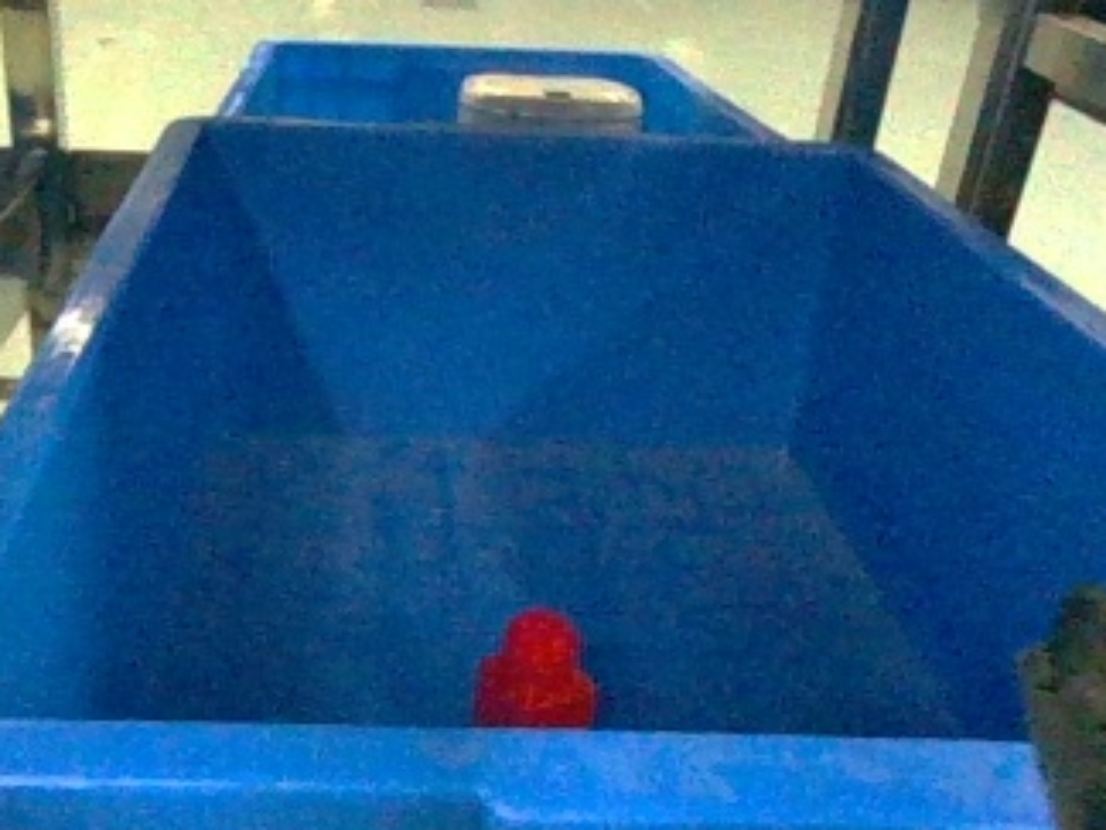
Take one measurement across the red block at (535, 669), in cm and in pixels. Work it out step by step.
True size ~ 3.7 cm
Endpoints: (479, 669), (585, 669)
Apparent size = 585 - 479 = 106 px
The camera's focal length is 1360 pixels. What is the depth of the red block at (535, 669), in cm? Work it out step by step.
Distance from the camera = focal length * true size / apparent size = 1360 * 3.7 / 106 = 47.5 cm
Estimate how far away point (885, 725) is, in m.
0.527
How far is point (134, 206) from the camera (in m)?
0.556
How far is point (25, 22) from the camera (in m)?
1.056
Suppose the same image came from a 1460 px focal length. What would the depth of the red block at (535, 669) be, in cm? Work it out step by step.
Distance from the camera = focal length * true size / apparent size = 1460 * 3.7 / 106 = 51.0 cm
